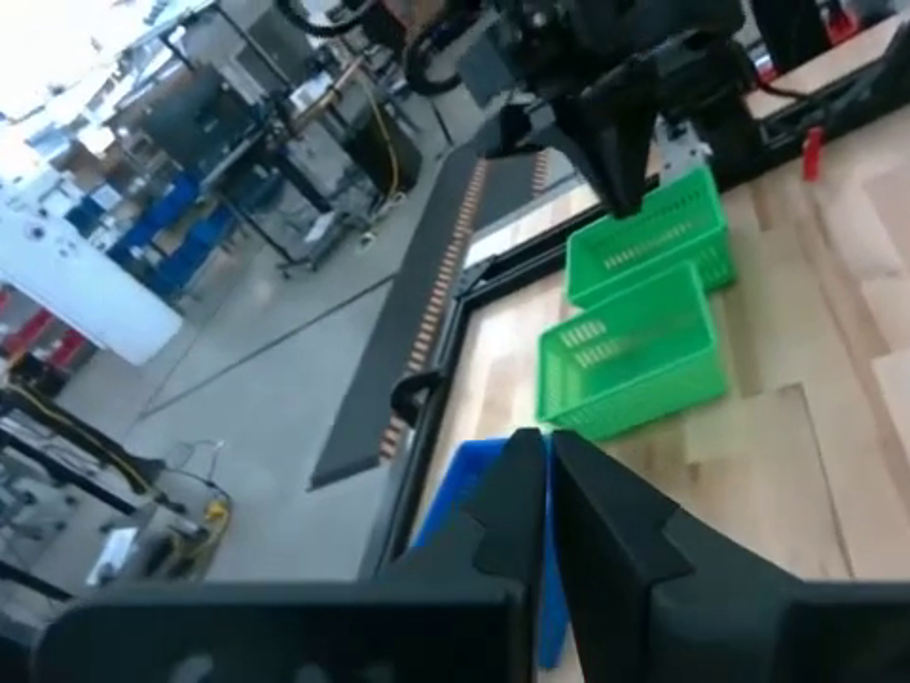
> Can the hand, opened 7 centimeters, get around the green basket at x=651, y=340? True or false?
False.
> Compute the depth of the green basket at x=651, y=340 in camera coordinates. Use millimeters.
The green basket at x=651, y=340 sits about 554 millimeters away.
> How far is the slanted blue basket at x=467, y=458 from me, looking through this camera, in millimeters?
It's 493 millimeters away.
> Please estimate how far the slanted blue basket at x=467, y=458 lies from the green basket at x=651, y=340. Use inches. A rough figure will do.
Close to 8 inches.
